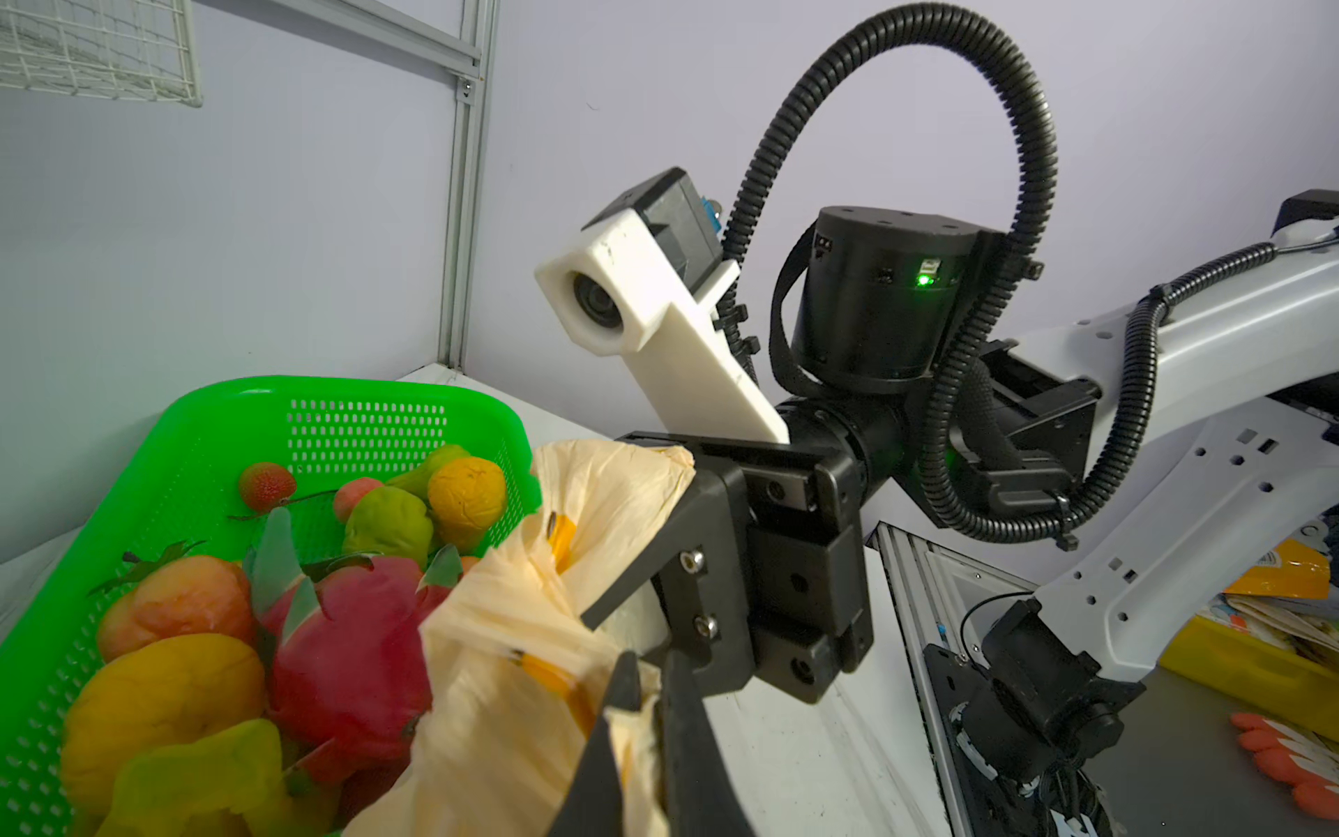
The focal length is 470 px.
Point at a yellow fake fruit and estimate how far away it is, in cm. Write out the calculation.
Location: (467, 486)
Edge pixels: (434, 475), (495, 522)
Apparent span = √((495 - 434)² + (522 - 475)²) = 77 px
Real span ≈ 6.4 cm
Depth = focal length × real span / apparent span = 470 × 6.4 / 77 = 39.1 cm
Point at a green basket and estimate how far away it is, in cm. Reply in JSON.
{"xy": [337, 428], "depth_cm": 45.2}
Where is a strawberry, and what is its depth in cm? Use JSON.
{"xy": [267, 483], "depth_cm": 40.8}
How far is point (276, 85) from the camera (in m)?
0.413
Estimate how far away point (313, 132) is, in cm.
45.8
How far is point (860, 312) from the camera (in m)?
0.166
